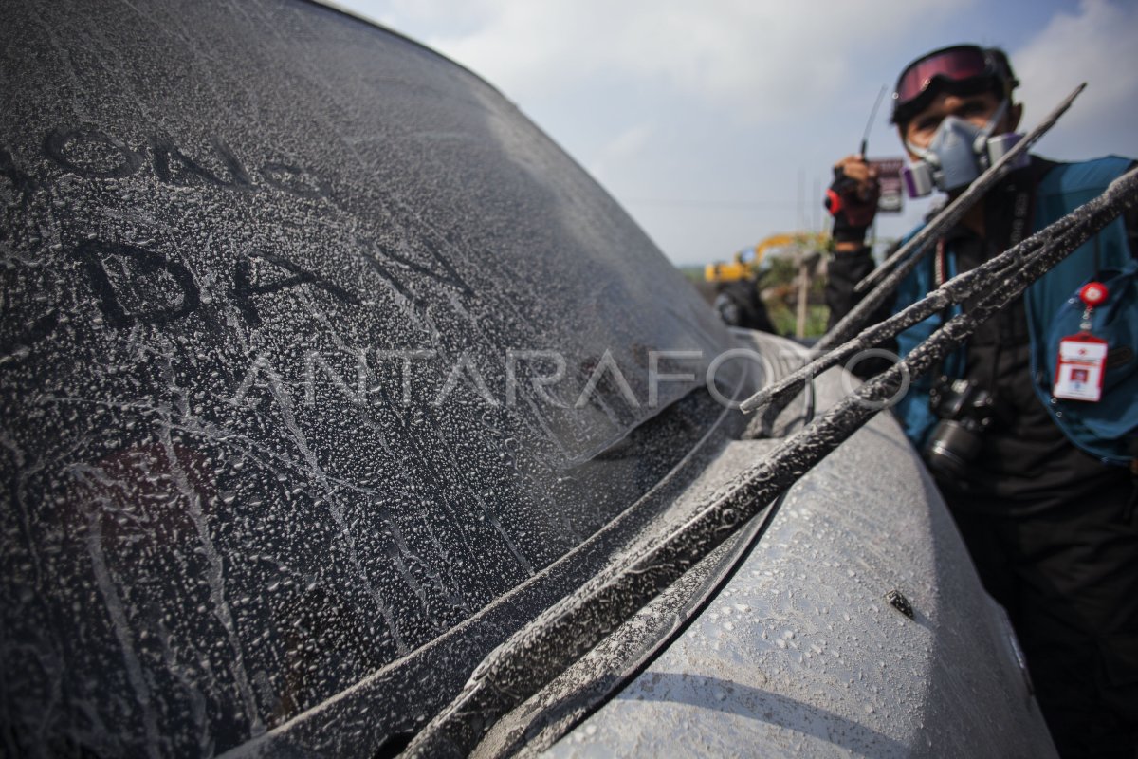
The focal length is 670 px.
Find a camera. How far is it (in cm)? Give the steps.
Pixel: (957, 427)
Opposite edges: (946, 478), (966, 380)
Size in the image = sqrt((966 - 946)^2 + (478 - 380)^2) = 100 px
True size: about 14.8 cm
Distance from the camera = focal length * true size / size in the image = 670 * 14.8 / 100 = 99.2 cm
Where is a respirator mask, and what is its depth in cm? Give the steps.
Pixel: (958, 155)
Opposite edges: (905, 181), (1020, 135)
Size in the image = sqrt((1020 - 905)^2 + (181 - 135)^2) = 124 px
True size: about 19.3 cm
Distance from the camera = focal length * true size / size in the image = 670 * 19.3 / 124 = 104.3 cm
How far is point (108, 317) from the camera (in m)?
0.42
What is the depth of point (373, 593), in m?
0.42
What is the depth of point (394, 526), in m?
0.44
